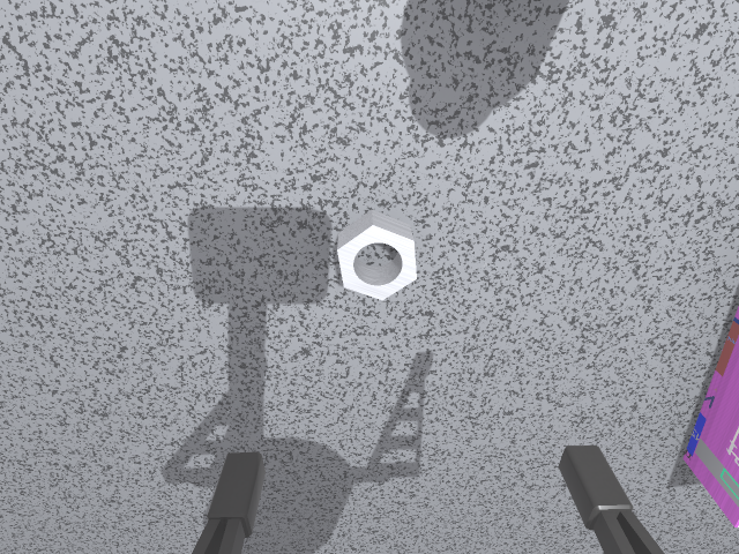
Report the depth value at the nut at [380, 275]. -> Maybe 0.190 m.
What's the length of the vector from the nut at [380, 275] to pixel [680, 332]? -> Approximately 0.167 m.
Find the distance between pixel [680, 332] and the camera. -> It's about 0.223 m away.
